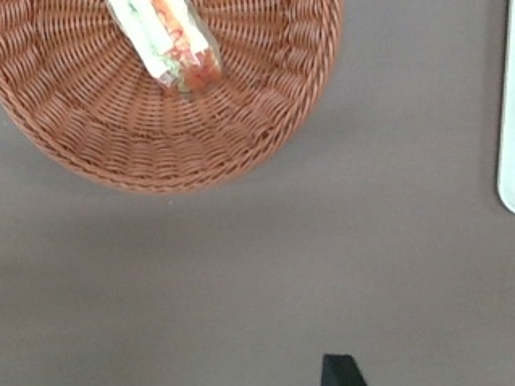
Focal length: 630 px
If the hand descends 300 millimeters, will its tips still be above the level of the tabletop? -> yep
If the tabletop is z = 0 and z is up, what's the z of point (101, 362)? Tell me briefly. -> Its height is 0 millimeters.
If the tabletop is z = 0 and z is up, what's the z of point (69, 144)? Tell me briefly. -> Its height is 45 millimeters.
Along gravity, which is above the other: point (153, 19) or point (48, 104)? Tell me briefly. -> It's point (153, 19).
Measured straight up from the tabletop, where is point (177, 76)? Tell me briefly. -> It's 125 millimeters up.
